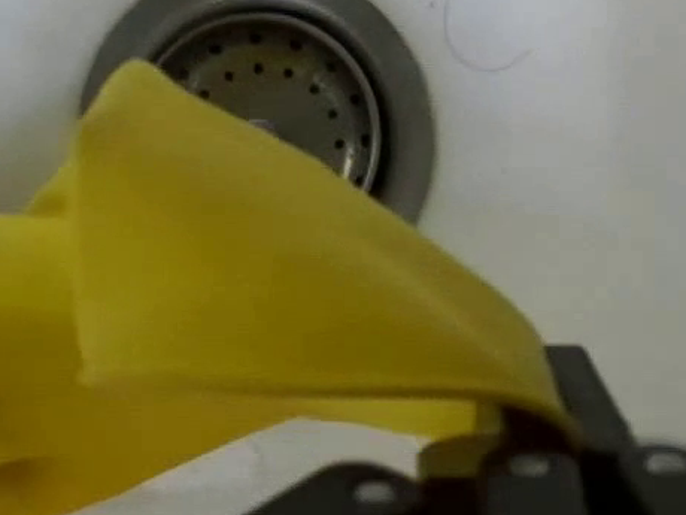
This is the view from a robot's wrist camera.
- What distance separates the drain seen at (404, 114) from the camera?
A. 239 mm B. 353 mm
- B
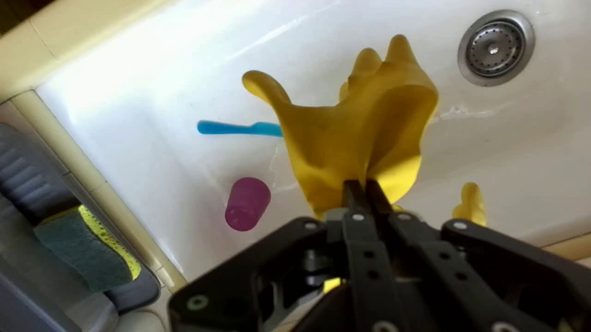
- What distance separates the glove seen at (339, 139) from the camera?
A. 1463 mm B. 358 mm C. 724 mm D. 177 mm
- D
